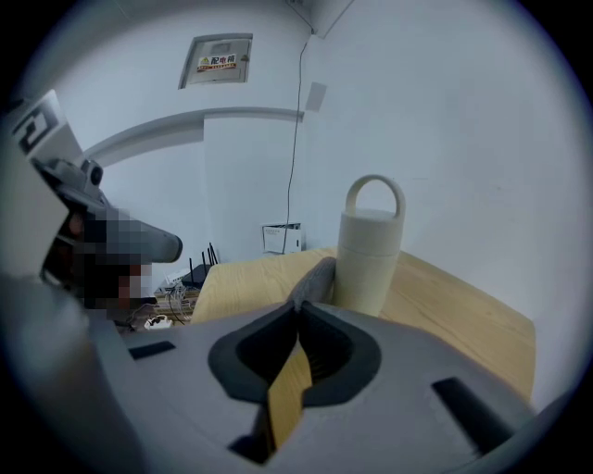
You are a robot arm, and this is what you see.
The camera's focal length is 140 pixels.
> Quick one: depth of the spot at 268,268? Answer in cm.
35.9 centimeters.
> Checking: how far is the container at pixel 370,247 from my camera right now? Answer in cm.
10.0 centimeters.
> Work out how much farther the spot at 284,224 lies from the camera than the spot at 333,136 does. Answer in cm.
33.3 centimeters.
